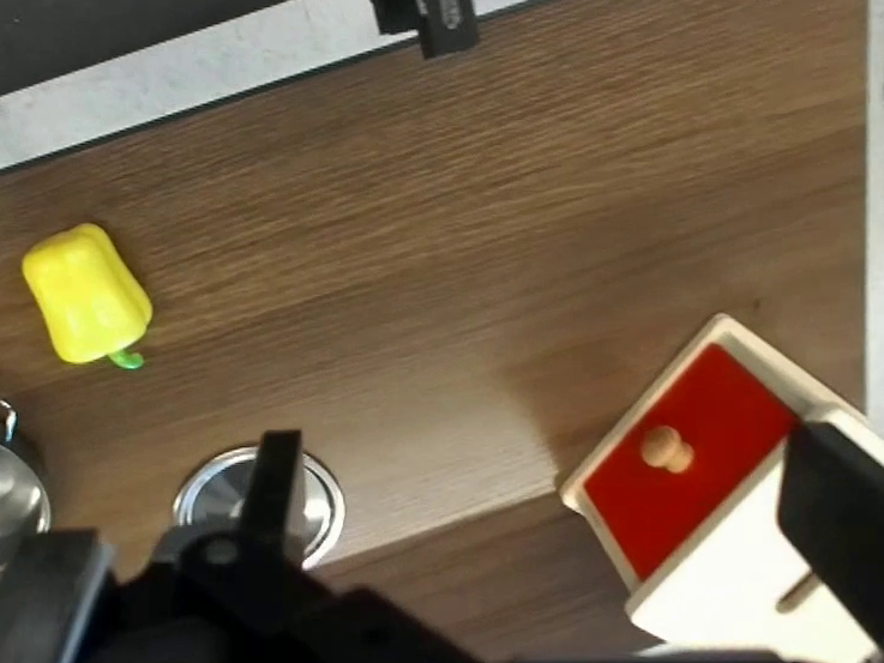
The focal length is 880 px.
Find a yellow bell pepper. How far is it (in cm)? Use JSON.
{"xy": [96, 309], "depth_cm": 38.6}
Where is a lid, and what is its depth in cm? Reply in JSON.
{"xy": [214, 489], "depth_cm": 50.0}
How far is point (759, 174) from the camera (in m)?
0.453
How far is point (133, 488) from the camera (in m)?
0.490
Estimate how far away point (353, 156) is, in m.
0.417
